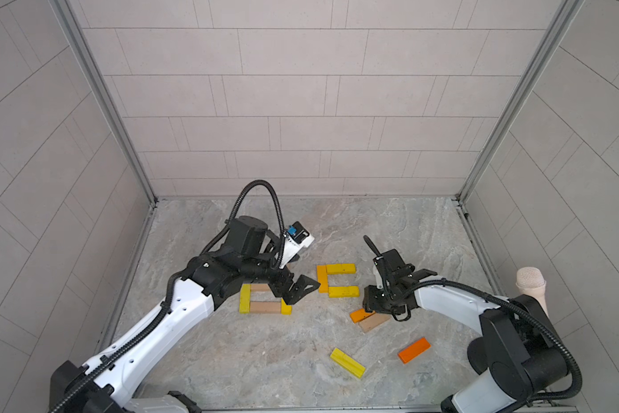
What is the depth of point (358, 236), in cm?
112.8
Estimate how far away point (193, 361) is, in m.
0.851
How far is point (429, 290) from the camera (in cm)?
62.9
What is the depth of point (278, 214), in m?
0.624
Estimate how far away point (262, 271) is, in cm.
62.3
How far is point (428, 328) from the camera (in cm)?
90.7
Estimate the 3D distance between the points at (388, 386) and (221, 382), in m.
0.417
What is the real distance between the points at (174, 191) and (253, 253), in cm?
76.1
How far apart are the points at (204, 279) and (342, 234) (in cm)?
68.0
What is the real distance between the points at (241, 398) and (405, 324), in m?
0.475
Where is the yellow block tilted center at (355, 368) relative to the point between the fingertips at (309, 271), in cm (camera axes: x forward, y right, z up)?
8.9, 12.0, -25.4
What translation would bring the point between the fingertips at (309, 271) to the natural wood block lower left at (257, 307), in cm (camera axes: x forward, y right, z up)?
21.3, -14.0, -13.2
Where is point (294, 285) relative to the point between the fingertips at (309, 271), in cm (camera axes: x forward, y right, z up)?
-9.1, -3.3, -1.3
